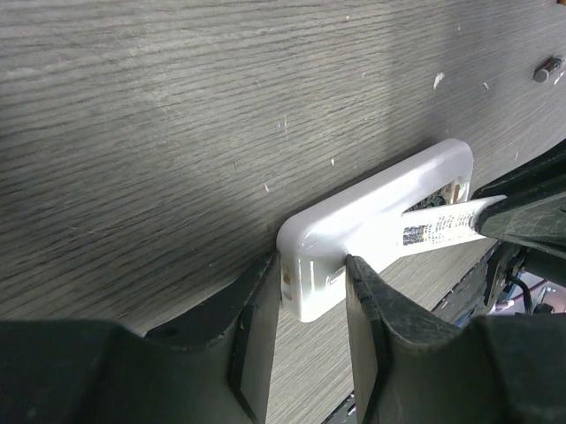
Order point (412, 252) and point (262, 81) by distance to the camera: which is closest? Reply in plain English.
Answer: That's point (262, 81).
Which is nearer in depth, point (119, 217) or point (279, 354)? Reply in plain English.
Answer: Pretty sure it's point (119, 217).
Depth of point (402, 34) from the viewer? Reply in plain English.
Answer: Point (402, 34) sits about 159 millimetres away.
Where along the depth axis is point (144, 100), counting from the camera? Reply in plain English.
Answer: The depth is 100 millimetres.
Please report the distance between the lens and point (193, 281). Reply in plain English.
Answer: Its depth is about 130 millimetres.
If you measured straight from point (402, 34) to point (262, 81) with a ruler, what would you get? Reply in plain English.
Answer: 77 millimetres
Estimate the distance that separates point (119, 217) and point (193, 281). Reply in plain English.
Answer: They're about 35 millimetres apart.
